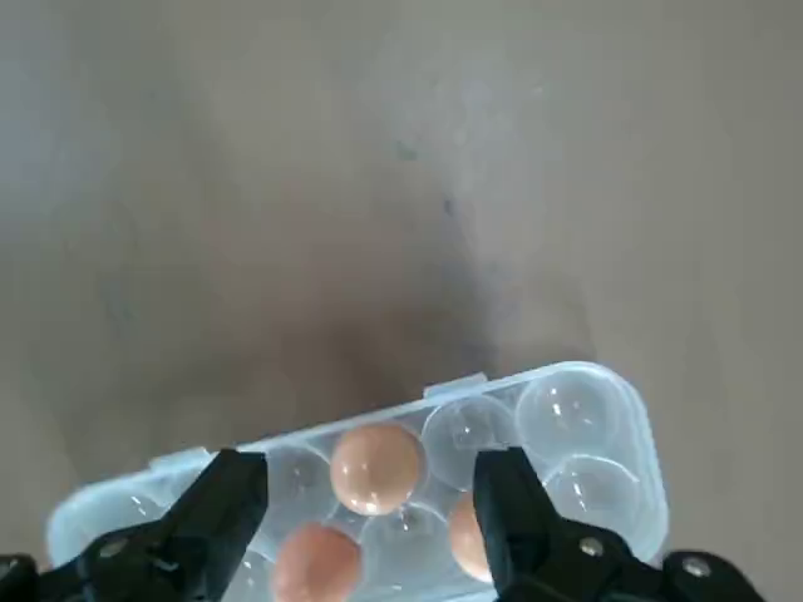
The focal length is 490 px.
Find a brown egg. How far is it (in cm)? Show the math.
Location: (374, 469)
Opposite edges: (375, 424), (375, 514)
Apparent span = 514 - 424 = 90 px
Real span ≈ 4.1 cm
Depth = focal length · real span / apparent span = 490 · 4.1 / 90 = 22.3 cm
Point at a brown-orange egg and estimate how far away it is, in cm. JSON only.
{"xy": [467, 542], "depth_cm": 23.0}
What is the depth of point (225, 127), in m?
0.248
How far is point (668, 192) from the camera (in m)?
0.241
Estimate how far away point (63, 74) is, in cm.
24.8
